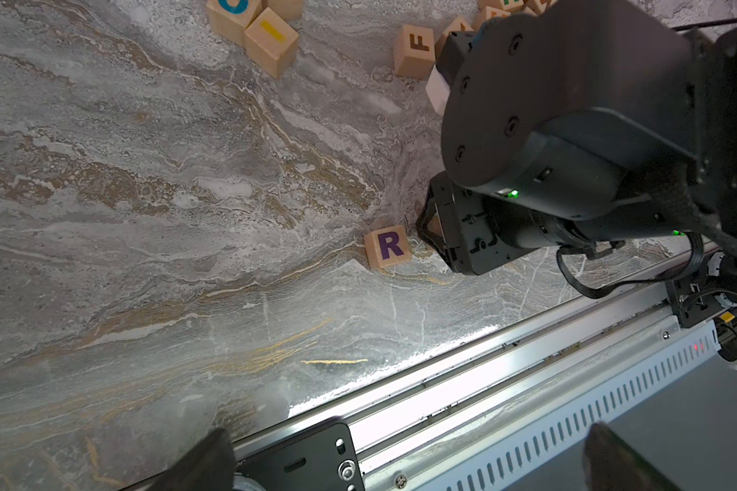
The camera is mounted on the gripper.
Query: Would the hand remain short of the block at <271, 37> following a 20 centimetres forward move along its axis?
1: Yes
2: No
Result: 1
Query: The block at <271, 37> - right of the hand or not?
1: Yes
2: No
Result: 2
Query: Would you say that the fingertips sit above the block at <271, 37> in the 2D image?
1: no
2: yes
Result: 1
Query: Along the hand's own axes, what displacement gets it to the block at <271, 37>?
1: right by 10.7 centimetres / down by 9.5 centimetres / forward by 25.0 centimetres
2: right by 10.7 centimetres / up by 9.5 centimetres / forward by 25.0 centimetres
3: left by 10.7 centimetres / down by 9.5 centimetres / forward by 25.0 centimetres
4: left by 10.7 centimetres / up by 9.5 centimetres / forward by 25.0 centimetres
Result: 4
